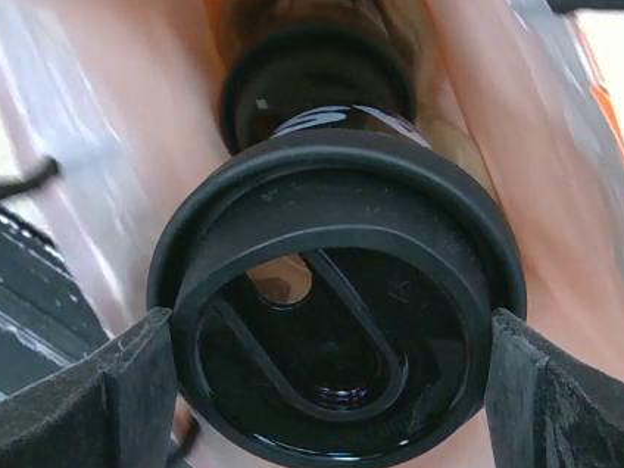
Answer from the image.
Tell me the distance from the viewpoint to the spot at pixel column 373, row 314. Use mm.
Roughly 138 millimeters.
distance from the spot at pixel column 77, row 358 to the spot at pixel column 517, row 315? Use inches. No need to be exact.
It's about 15 inches.
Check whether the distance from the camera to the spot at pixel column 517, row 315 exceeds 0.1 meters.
yes
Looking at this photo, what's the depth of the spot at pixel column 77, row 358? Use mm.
Looks like 443 millimeters.
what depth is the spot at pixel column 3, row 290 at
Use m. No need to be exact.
Roughly 0.44 meters from the viewpoint.
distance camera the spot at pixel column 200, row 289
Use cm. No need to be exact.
The spot at pixel column 200, row 289 sits about 13 centimeters away.
